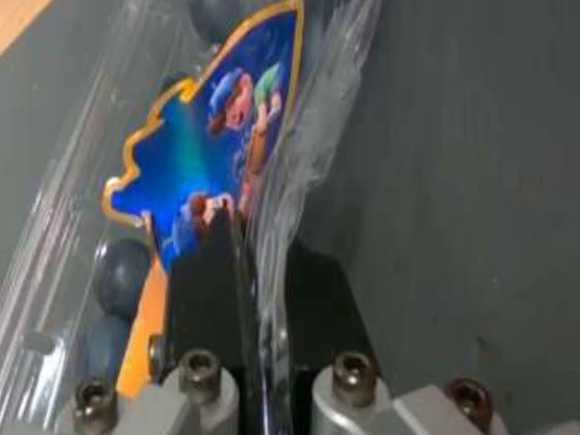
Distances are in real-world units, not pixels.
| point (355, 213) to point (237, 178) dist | 32 millimeters |
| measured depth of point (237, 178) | 143 millimeters |
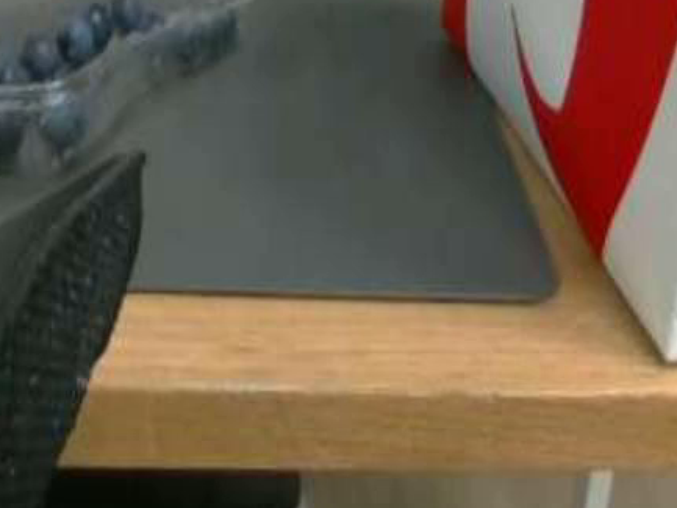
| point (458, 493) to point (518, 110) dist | 1111 millimeters |
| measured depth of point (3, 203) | 299 millimeters |
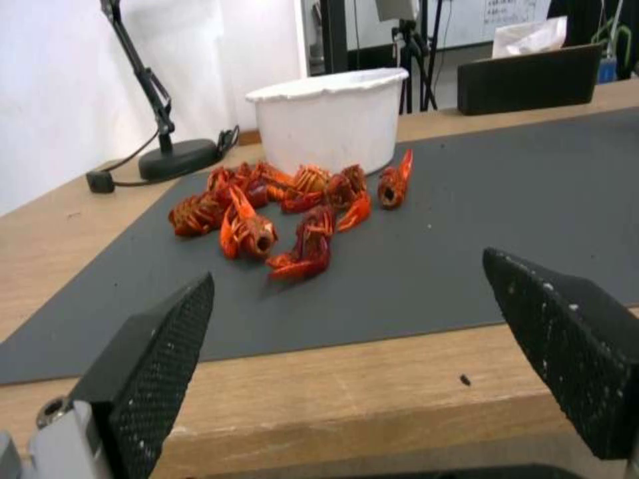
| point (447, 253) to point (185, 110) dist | 671 millimeters |
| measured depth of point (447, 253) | 254 millimeters |
